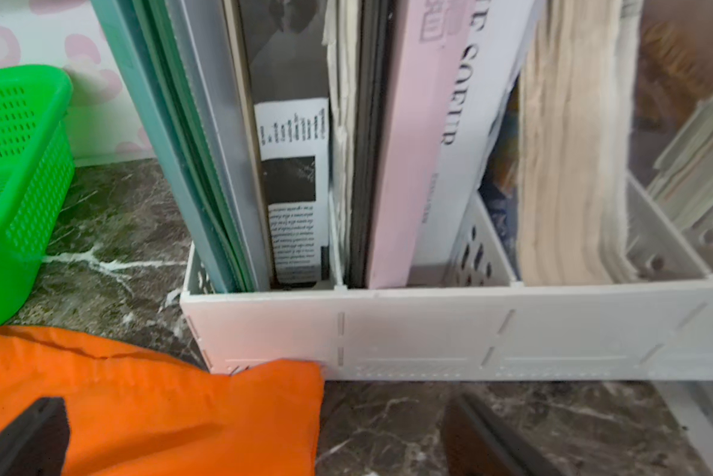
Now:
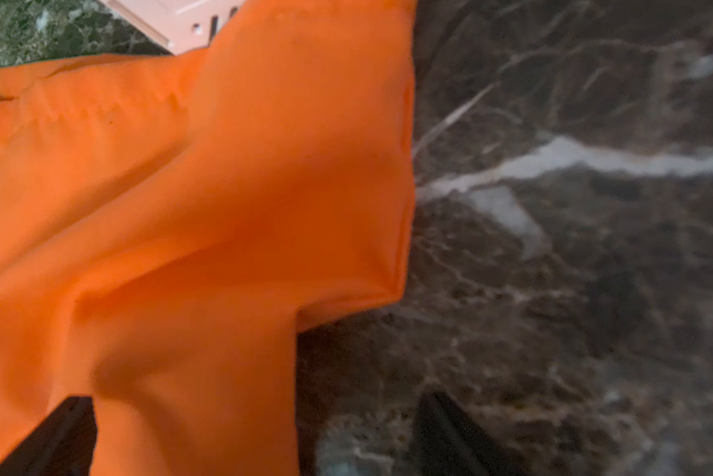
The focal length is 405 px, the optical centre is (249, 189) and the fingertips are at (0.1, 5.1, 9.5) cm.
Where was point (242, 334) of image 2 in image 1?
out of view
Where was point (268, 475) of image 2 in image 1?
out of view
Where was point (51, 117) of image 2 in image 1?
[129, 382]
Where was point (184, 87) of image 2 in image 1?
[215, 393]
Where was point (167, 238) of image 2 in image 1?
out of view
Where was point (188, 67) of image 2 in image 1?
[218, 383]
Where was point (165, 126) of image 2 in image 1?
[200, 411]
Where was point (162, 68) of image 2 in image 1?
[204, 377]
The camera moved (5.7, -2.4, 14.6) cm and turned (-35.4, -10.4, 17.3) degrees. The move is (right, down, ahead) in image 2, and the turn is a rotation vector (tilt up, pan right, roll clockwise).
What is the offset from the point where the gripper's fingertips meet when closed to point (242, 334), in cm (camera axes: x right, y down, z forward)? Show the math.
Same point in image 1: out of view, so can't triangulate
Depth by eye ≈ 9.9 cm
Right of the camera ≈ -0.2 cm
Down from the camera ≈ 3.3 cm
From the fingertips = (right, down, depth) - fingertips = (-0.2, 3.3, 9.9) - (0.1, 5.1, 9.5) = (-0.3, -1.8, 0.4) cm
Would closing now pinch that exact spot? maybe
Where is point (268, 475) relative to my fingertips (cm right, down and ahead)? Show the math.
Same point in image 1: out of view, so can't triangulate
Depth by eye ≈ 10.2 cm
Right of the camera ≈ 0.5 cm
Down from the camera ≈ 6.7 cm
From the fingertips = (right, down, depth) - fingertips = (0.5, 6.7, 10.2) - (0.1, 5.1, 9.5) = (0.4, 1.6, 0.7) cm
Would closing now pinch that exact spot? no
